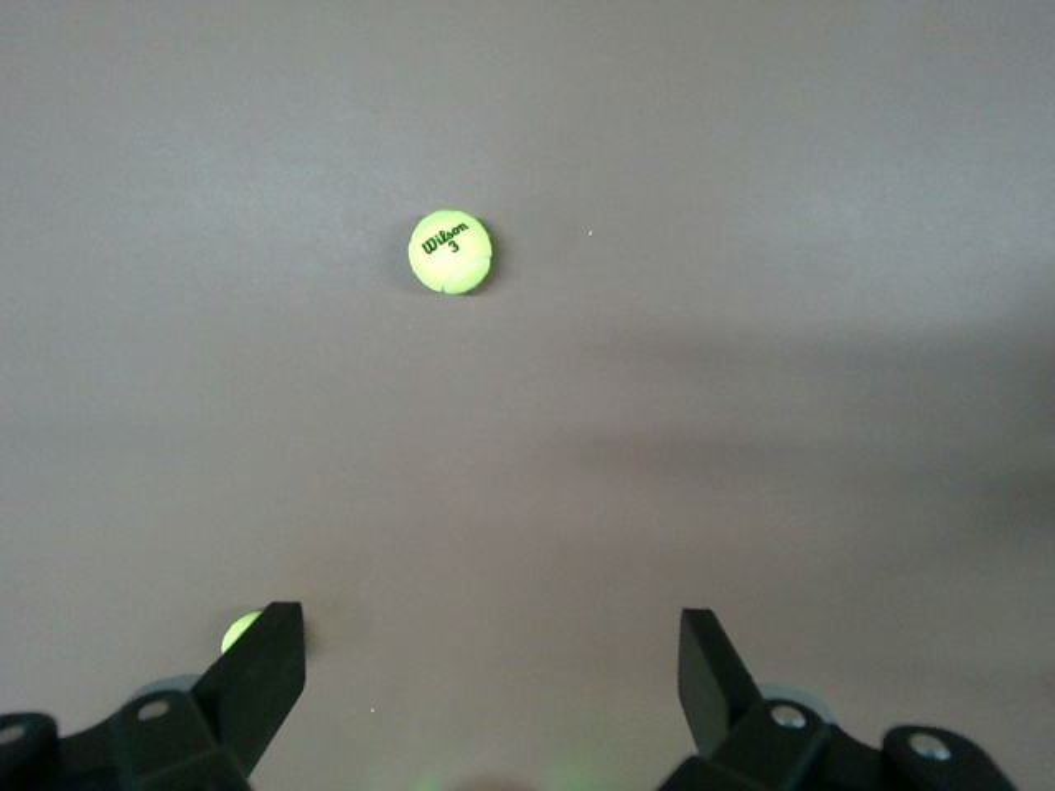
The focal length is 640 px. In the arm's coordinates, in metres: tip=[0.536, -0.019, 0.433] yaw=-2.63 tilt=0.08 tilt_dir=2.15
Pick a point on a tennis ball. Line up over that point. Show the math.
Tennis ball: pixel (449, 251)
Spot straight below the gripper: (519, 390)
Error right in the image ≈ -0.052 m
Error up in the image ≈ 0.123 m
Image right, in the arm's axes = (cos(yaw), sin(yaw)) = (cos(-2.63), sin(-2.63)) = (-0.872, -0.490)
Image up, in the arm's axes = (-sin(yaw), cos(yaw)) = (0.490, -0.872)
Move = error right × image right + error up × image up = -0.052 × (-0.872, -0.490) + 0.123 × (0.490, -0.872) = (0.106, -0.082) m
New position = tip + move = (0.536, -0.019) + (0.106, -0.082) = (0.642, -0.101) m
Length of the move = √(0.106² + (-0.082)²) = 0.134 m
Lined up before moving (within 0.02 m)? 0.134 ≥ 0.02, so no
